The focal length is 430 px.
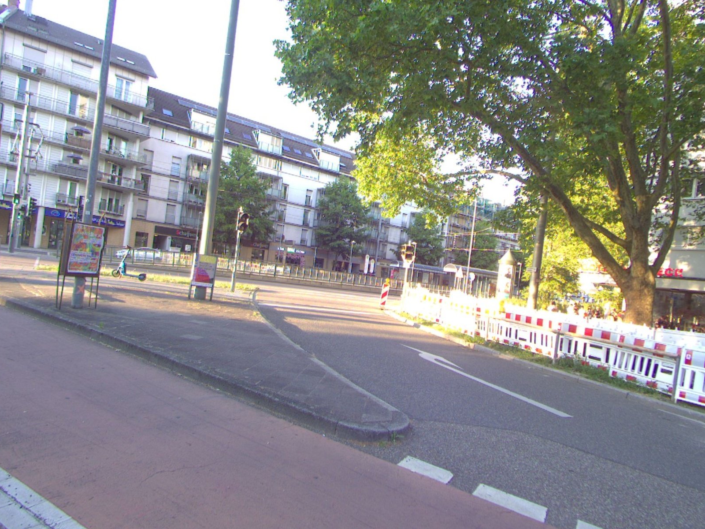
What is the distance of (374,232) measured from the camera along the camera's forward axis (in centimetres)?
6804

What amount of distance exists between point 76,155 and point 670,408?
165ft

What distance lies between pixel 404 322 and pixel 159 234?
43076 millimetres

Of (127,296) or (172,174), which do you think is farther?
(172,174)

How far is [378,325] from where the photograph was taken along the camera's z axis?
14.1 m

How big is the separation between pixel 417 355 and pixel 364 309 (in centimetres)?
1095

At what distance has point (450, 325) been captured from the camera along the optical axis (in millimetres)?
15018

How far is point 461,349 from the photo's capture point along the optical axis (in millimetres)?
11229

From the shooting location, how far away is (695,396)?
7526 millimetres

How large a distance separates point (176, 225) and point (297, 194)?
1689 cm

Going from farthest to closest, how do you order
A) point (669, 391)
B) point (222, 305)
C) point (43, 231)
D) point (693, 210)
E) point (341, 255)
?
point (341, 255)
point (43, 231)
point (693, 210)
point (222, 305)
point (669, 391)

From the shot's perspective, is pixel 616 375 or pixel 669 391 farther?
pixel 616 375

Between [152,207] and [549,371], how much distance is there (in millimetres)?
50714

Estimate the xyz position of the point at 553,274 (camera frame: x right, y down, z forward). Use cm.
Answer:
(1376, 66, 2964)

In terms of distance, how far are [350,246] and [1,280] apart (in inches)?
1923

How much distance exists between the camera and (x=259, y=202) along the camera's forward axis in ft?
167

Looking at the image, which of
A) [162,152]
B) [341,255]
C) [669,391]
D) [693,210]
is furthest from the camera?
[341,255]

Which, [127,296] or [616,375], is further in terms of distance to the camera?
[127,296]

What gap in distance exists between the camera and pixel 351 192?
60691 millimetres

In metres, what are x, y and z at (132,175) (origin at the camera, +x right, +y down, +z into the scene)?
(-24.74, -9.58, 49.33)

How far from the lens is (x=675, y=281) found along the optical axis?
2290cm

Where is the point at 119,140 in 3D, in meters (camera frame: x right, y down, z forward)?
(-24.94, -12.69, 47.01)

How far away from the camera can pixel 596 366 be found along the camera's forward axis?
9.55 meters
